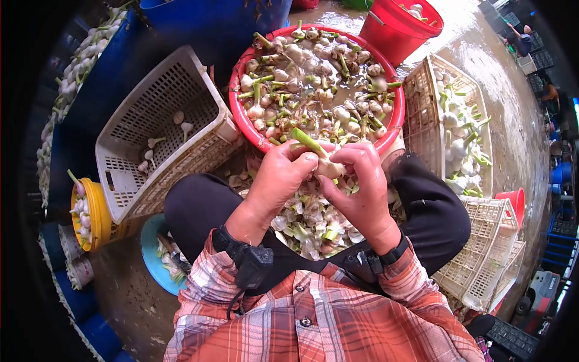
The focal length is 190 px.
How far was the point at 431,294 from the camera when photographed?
22.6cm

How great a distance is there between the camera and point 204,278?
8.75 inches

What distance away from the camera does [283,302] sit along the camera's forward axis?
239 mm

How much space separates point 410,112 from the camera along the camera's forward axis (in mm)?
623

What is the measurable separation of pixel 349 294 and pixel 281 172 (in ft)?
0.65

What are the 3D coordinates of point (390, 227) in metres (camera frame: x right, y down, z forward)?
(0.127, 0.066, 0.253)

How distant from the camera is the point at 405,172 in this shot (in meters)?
0.51

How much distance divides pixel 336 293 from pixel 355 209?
0.13 metres

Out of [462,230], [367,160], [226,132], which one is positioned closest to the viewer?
[367,160]

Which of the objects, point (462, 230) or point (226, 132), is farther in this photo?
point (226, 132)

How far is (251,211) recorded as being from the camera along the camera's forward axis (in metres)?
0.22

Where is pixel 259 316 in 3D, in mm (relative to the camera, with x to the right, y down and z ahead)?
(-57, 167, 184)

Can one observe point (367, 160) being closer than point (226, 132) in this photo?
Yes

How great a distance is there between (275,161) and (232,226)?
0.10 metres

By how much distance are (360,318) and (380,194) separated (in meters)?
0.16

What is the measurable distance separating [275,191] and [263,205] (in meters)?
0.02

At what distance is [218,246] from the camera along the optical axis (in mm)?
223

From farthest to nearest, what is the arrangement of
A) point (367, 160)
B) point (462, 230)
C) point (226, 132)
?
point (226, 132)
point (462, 230)
point (367, 160)

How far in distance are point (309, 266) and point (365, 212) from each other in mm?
222

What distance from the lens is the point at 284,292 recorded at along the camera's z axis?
0.27 metres

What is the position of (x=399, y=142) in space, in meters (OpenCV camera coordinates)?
(0.345, -0.151, 0.609)

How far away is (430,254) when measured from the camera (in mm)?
296
